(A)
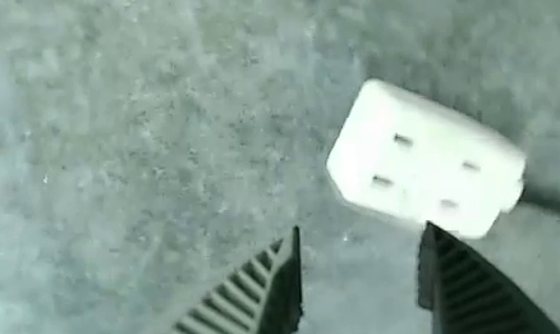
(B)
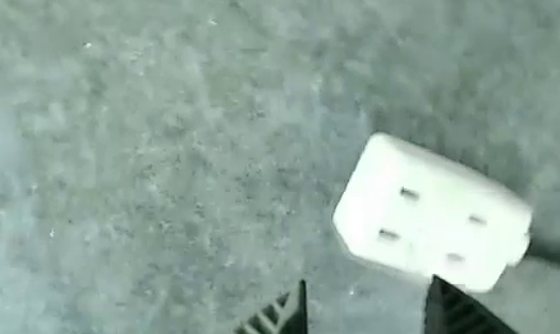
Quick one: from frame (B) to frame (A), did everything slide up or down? up
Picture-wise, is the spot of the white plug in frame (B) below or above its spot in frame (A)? below
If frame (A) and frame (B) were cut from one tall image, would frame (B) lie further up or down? up
